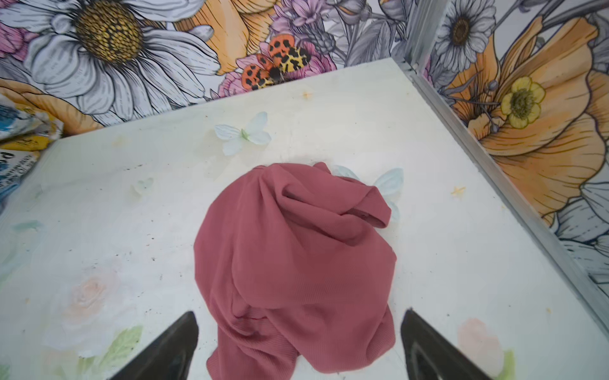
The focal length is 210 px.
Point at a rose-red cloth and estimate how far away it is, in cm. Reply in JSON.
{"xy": [295, 262], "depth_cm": 20.9}
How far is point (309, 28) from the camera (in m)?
0.407
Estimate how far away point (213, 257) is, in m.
0.261
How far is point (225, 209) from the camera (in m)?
0.279
